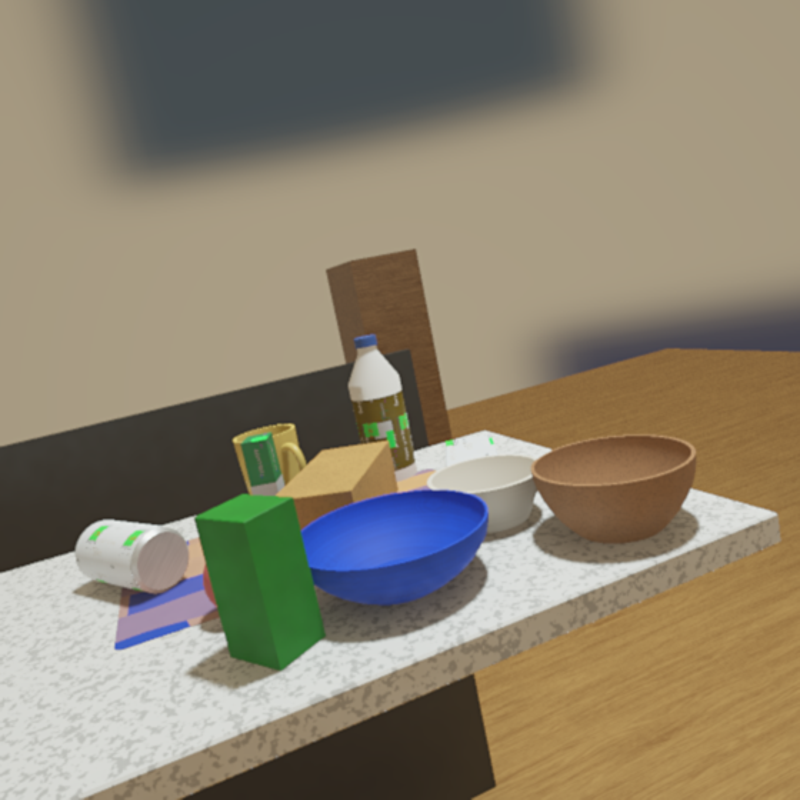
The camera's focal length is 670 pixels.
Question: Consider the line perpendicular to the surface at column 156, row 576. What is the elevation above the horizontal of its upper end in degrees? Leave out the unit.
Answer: 0

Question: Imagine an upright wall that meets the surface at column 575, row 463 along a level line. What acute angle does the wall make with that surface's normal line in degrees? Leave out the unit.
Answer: 75

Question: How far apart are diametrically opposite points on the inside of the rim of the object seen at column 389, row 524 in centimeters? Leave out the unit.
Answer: 17

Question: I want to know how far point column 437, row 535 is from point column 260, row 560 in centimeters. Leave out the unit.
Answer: 21

